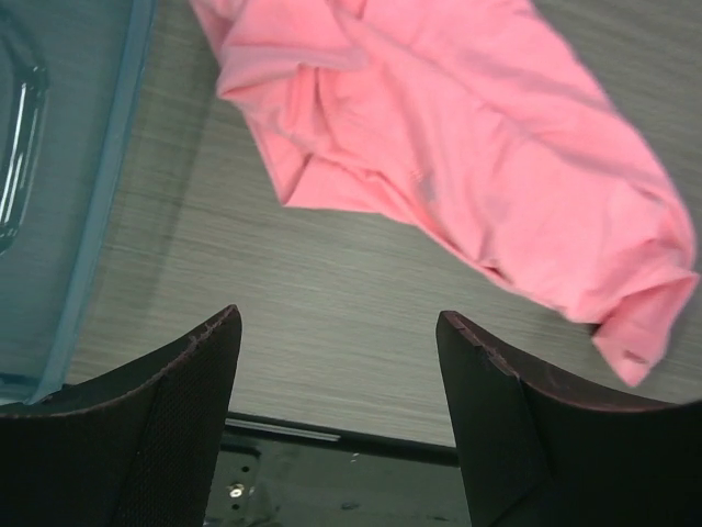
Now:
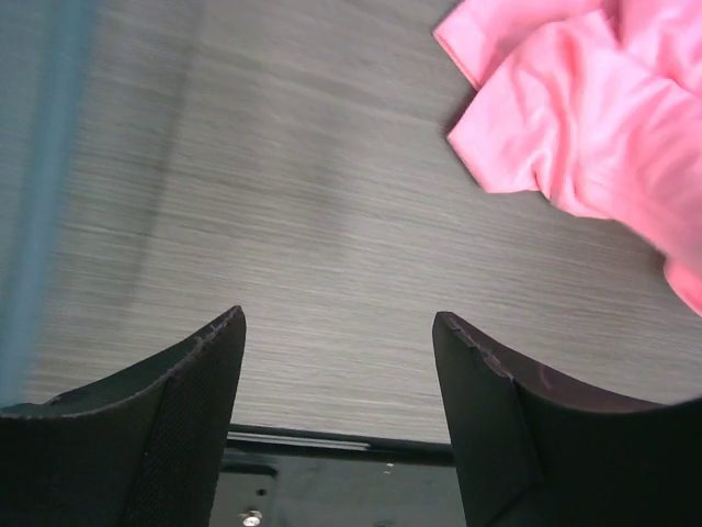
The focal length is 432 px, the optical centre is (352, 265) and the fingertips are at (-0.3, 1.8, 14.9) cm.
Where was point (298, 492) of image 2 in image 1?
[277, 472]
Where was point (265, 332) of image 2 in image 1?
[255, 336]
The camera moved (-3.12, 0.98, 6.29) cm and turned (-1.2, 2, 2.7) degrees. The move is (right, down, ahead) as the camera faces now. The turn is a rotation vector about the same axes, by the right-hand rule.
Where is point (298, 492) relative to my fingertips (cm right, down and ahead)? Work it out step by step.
In image 1: (277, 472)
Lens distortion: small
With the camera's turn undone = (277, 472) rotated by (1.2, -2, -2.7) degrees = (272, 466)
Parallax in x = 272 − 298 = -26 px
Pixels from centre = 272 − 352 = -80 px
Depth = (focal length × move right − pixels from centre × move ahead) / parallax = (432 × (-3.12) − (-80) × 6.29) / (-26) = (-1347.84 − (-503.2)) / (-26) = -844.64 / (-26) = 32.5 cm
Right of the camera = (x − centre x) × depth / focal length = (298 − 352) × 32.5 / 432 = -4.1 cm
Down from the camera = (y − centre y) × depth / focal length = (492 − 265) × 32.5 / 432 = 17.1 cm
From the fingertips = (right, down, depth) − fingertips = (-4.1, 17.1, 32.5) − (-0.3, 1.8, 14.9) = (-3.8, 15.3, 17.6) cm
Would closing now pinch that exact spot? no
